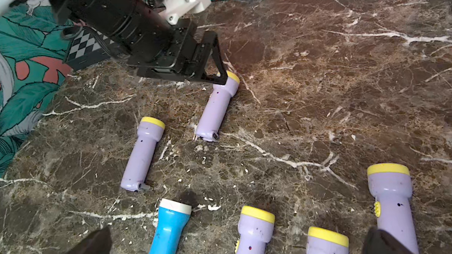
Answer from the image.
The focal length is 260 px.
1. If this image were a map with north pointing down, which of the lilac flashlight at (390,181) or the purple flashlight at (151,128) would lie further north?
the lilac flashlight
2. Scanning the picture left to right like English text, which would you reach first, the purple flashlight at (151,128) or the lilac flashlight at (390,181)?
the purple flashlight
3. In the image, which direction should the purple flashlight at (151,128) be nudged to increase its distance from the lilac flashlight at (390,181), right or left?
left
